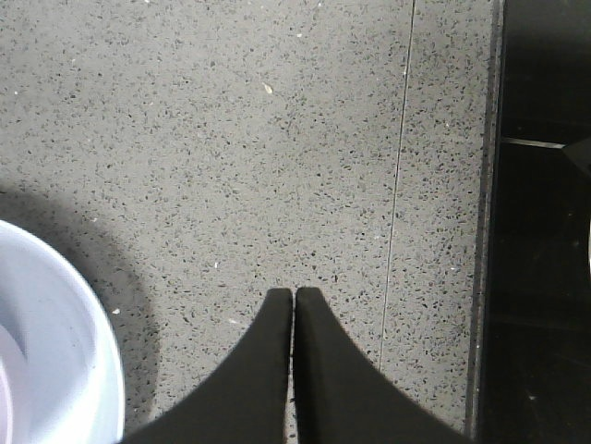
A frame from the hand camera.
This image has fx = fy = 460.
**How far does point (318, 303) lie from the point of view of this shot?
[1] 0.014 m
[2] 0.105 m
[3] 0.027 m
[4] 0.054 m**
2

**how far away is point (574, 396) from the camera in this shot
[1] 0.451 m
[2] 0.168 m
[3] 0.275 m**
3

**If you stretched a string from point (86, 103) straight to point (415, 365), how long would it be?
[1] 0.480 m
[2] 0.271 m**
2

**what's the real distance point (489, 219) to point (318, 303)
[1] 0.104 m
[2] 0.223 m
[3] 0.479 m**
2

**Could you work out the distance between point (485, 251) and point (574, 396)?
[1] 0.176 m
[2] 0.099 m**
2

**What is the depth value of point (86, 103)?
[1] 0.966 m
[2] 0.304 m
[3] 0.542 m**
2

